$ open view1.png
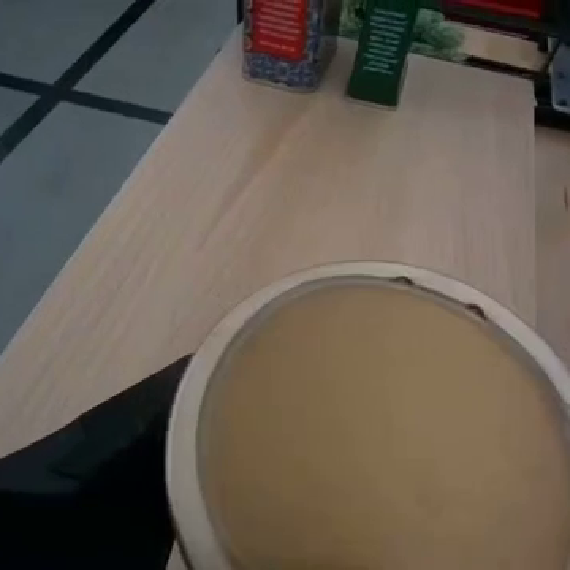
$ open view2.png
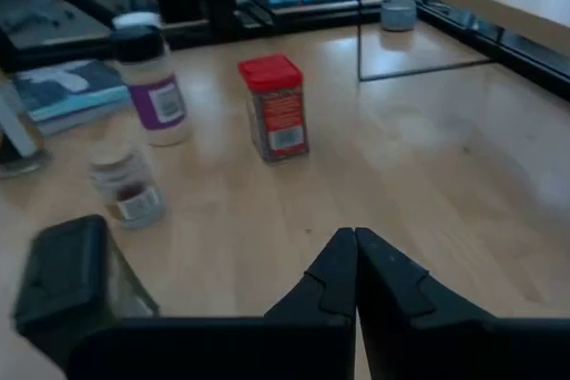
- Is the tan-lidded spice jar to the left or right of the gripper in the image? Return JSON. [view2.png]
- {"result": "left"}
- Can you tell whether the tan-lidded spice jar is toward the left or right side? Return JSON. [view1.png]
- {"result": "right"}
